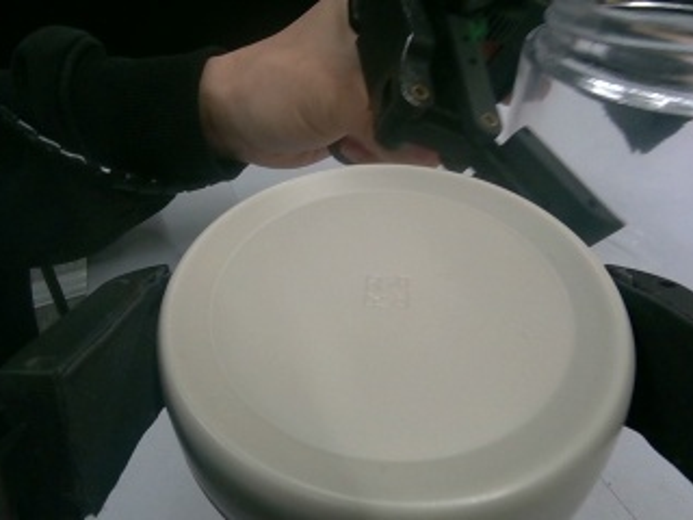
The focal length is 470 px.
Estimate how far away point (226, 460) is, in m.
0.061
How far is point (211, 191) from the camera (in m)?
0.365
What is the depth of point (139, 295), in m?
0.077
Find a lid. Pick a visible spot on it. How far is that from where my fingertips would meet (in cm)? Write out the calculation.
Where the fingertips would meet: pixel (376, 287), depth ≈ 11.2 cm
Lid: pixel (397, 339), depth ≈ 7.4 cm
Forward = object depth - fingertip depth = 7.4 - 11.2 = -3.8 cm
Right of the fingertips ≈ 0.0 cm
Down from the fingertips ≈ 0.6 cm
Total distance = √(forward² + right² + down²) = √((-3.8)² + 0.0² + 0.6²) = 3.8 cm
